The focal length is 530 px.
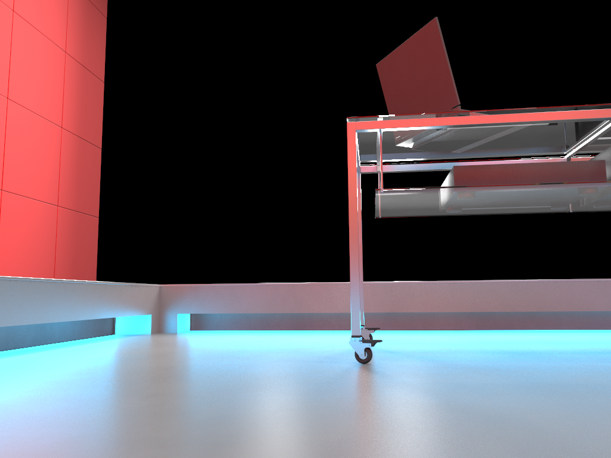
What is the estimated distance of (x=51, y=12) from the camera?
325cm

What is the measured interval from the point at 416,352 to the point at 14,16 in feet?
9.12

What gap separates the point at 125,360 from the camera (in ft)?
5.11

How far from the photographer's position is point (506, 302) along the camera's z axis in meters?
2.56

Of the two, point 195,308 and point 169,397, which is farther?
point 195,308

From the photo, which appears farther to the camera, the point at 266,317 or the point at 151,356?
the point at 266,317

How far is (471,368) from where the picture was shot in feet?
4.33

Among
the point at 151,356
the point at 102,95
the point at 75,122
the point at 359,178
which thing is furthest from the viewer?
the point at 102,95

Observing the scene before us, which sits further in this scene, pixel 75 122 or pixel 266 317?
pixel 75 122

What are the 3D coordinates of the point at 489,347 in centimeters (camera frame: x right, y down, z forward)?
(63, 41, 182)

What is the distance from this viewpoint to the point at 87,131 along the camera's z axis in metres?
3.62

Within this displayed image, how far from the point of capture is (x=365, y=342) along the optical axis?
4.66 ft

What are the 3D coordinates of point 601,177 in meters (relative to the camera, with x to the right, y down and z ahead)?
(0.87, -0.15, 1.55)

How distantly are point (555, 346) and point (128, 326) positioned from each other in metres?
1.96

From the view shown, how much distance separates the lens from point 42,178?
3.12m

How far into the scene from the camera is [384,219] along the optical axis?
3.49m

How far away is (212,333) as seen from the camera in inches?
108

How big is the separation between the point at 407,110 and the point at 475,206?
1.30ft

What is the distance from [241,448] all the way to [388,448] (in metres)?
0.18

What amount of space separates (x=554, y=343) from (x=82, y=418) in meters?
1.73

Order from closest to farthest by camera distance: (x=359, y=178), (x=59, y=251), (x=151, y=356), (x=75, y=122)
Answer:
(x=151, y=356) < (x=359, y=178) < (x=59, y=251) < (x=75, y=122)

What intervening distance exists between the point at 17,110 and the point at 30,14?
0.59 meters

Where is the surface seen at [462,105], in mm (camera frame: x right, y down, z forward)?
(1044, -822, 3515)
